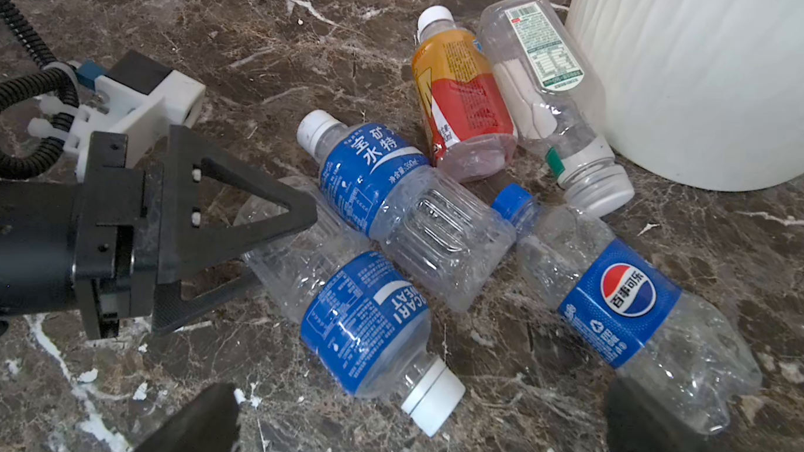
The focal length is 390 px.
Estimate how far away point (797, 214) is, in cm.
28.2
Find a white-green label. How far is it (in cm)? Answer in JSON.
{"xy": [559, 72], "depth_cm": 26.7}
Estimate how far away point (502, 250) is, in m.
0.226
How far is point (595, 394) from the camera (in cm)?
24.0
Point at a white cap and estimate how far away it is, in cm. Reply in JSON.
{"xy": [431, 402], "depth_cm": 20.0}
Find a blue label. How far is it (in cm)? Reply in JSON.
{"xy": [365, 306], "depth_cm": 19.9}
